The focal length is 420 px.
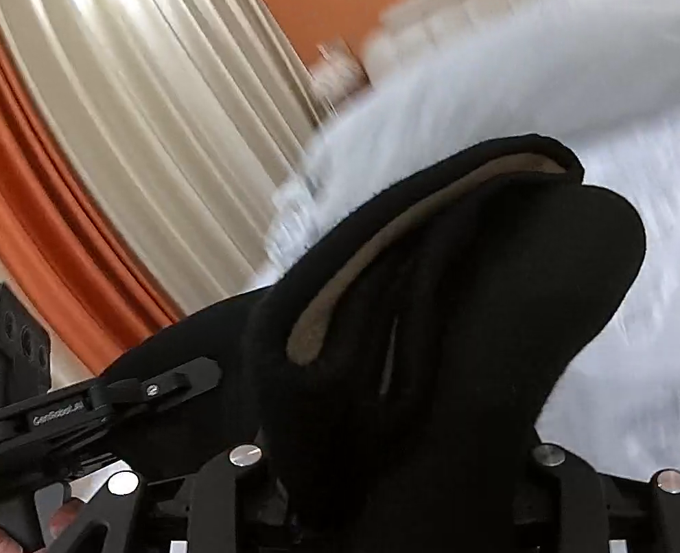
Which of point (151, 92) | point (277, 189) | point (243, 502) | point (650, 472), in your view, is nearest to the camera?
point (243, 502)

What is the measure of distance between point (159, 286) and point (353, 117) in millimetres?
1043

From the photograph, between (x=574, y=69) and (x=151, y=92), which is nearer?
(x=574, y=69)

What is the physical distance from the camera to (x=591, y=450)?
10.82 inches

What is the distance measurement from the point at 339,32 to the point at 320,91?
368 mm

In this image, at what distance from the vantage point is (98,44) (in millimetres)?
1387

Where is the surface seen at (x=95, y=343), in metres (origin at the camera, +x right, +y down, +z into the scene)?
(-0.866, 0.233, 1.290)

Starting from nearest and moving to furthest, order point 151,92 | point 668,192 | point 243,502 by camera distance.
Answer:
point 243,502
point 668,192
point 151,92

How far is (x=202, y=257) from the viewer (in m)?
1.704

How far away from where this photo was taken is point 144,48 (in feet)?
5.094

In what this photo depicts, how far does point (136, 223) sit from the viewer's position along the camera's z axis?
1505mm

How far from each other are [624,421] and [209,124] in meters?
1.904

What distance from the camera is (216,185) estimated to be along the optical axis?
70.23 inches

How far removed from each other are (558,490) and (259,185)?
6.510ft

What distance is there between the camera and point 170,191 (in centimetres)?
162.5

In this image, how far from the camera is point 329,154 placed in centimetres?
99.2

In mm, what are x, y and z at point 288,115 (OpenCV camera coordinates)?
(-294, -861, 2154)

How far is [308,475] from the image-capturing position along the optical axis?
74 millimetres

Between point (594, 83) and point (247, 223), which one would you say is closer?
point (594, 83)

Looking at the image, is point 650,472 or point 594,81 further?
point 594,81

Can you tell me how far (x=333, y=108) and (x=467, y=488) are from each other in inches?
91.36

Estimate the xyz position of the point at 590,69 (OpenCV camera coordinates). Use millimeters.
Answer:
(442, -377, 599)

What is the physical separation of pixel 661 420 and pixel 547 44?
0.675 m
